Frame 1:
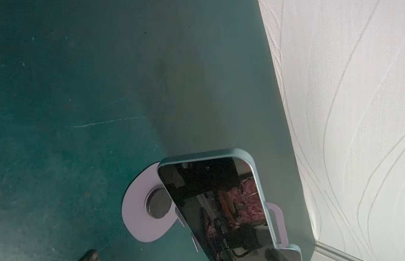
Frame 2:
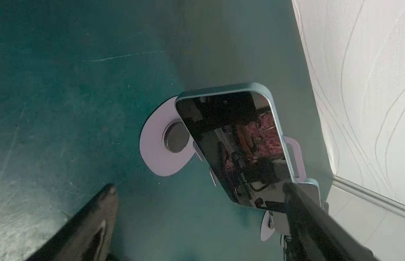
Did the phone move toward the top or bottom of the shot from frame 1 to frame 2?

top

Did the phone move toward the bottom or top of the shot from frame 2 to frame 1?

bottom

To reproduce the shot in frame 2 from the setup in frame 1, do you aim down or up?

down

